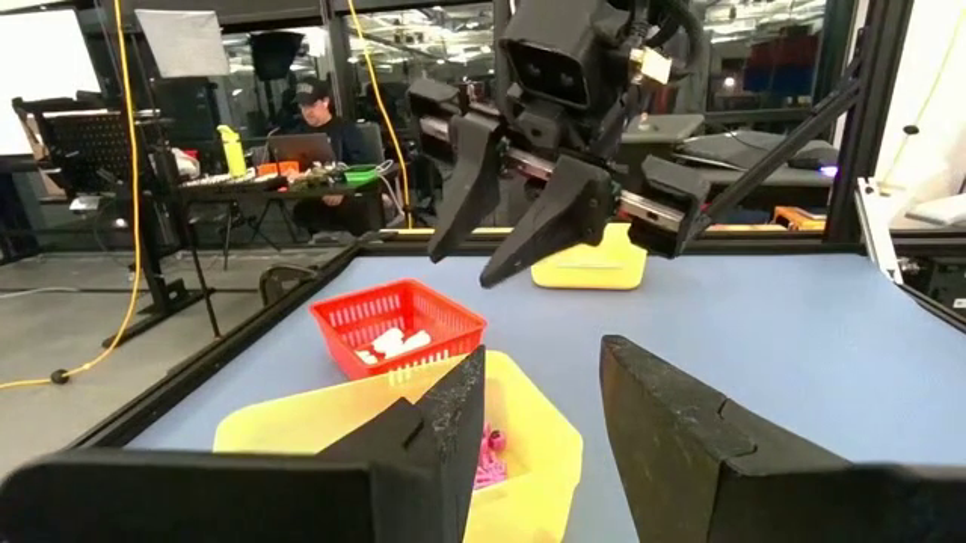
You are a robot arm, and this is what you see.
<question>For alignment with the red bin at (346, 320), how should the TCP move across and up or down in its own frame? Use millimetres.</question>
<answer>left by 154 millimetres, down by 154 millimetres</answer>
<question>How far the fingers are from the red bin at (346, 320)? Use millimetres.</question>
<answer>414 millimetres</answer>
